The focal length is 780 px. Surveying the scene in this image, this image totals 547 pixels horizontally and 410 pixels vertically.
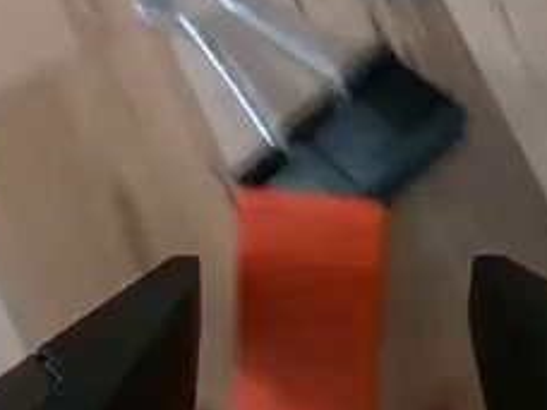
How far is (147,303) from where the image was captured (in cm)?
8.9

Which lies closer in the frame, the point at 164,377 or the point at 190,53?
the point at 164,377

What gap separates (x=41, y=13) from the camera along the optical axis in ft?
0.441

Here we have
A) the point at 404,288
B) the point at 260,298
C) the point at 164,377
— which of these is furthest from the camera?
the point at 404,288

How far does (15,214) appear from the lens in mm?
134

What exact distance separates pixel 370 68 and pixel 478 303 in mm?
41

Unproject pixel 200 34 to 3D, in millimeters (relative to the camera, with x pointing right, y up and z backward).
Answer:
(-12, 29, -131)

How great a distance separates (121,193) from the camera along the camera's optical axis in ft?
0.434

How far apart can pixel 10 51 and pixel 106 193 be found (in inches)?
1.20

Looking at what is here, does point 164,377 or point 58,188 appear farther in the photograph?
point 58,188

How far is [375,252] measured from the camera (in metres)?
0.103

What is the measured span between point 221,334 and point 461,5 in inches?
2.68

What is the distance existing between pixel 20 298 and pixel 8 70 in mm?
39

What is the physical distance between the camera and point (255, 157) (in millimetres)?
129

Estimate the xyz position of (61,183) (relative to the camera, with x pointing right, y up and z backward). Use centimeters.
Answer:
(-3.6, 0.4, -13.3)

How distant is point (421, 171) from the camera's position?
0.407 ft

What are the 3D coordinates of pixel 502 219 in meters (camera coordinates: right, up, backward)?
(0.038, -0.002, -0.127)

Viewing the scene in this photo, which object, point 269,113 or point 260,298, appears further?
point 269,113

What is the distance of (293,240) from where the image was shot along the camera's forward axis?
4.14 inches

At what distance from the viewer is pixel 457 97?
128mm

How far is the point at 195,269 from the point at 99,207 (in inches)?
1.46

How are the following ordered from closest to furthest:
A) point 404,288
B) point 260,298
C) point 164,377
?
point 164,377 < point 260,298 < point 404,288
